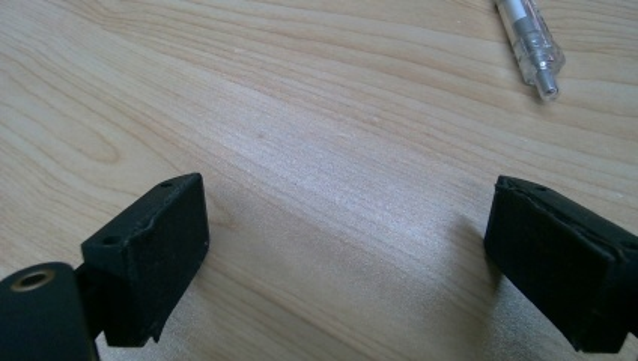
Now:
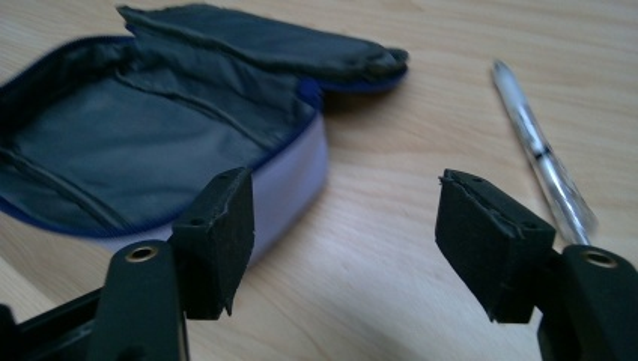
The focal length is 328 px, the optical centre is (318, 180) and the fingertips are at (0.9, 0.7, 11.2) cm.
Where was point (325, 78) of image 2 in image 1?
out of view
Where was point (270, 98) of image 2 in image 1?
out of view
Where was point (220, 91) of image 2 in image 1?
out of view
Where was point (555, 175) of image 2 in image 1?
[521, 5]
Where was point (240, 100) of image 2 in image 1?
out of view
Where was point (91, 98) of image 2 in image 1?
out of view
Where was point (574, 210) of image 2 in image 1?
[539, 44]
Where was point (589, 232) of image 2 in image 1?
[554, 71]
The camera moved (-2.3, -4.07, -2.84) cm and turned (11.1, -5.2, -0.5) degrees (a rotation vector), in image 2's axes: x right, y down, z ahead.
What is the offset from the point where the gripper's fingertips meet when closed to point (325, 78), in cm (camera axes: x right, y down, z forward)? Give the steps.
Match in image 1: out of view, so can't triangulate
Depth ≈ 19.4 cm
Right of the camera = (x − centre x) × depth ÷ focal length = (325 − 318) × 19.4 ÷ 328 = 0.4 cm
Down from the camera = (y − centre y) × depth ÷ focal length = (78 − 180) × 19.4 ÷ 328 = -6.0 cm
Offset = (right, down, depth) − fingertips = (0.4, -6.0, 19.4) − (0.9, 0.7, 11.2) = (-0.5, -6.7, 8.2) cm
Between the fingers? no
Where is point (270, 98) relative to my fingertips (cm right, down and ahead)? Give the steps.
Match in image 1: out of view, so can't triangulate
Depth ≈ 20.7 cm
Right of the camera = (x − centre x) × depth ÷ focal length = (270 − 318) × 20.7 ÷ 328 = -3.0 cm
Down from the camera = (y − centre y) × depth ÷ focal length = (98 − 180) × 20.7 ÷ 328 = -5.2 cm
Offset = (right, down, depth) − fingertips = (-3.0, -5.2, 20.7) − (0.9, 0.7, 11.2) = (-3.9, -5.9, 9.5) cm
Between the fingers? no
